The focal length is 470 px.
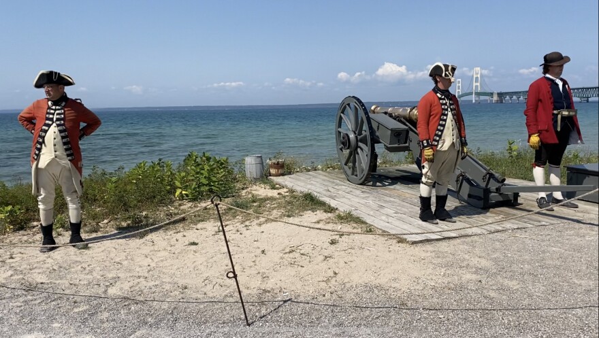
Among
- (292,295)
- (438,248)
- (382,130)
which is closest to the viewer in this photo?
(292,295)

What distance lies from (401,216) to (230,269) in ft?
7.59

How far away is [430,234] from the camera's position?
4836 mm

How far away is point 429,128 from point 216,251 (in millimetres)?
2553

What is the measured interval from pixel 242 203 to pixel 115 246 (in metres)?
2.02

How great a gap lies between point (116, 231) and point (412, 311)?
152 inches

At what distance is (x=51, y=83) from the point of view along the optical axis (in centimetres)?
469

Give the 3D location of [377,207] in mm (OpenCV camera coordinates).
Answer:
(1002, 499, 6078)

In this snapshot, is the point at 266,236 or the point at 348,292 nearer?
the point at 348,292

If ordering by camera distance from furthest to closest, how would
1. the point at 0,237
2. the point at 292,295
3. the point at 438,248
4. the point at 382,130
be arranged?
the point at 382,130 > the point at 0,237 > the point at 438,248 > the point at 292,295

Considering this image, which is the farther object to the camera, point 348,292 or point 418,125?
point 418,125

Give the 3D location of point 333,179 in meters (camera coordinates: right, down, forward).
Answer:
(0.60, 0.18, 8.30)

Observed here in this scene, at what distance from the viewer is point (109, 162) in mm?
16781

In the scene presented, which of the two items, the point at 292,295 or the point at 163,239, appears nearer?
the point at 292,295

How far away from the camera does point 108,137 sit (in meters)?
30.4

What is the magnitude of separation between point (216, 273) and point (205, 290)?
0.34 meters

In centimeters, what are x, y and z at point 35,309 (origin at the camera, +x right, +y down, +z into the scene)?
(-199, 106, 357)

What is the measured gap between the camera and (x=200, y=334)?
10.2ft

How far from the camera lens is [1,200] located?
6.35 metres

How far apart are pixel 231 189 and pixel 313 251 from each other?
333cm

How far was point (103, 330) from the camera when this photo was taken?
3219 millimetres

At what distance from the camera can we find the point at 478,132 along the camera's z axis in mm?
28969

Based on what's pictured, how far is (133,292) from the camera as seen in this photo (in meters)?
3.83
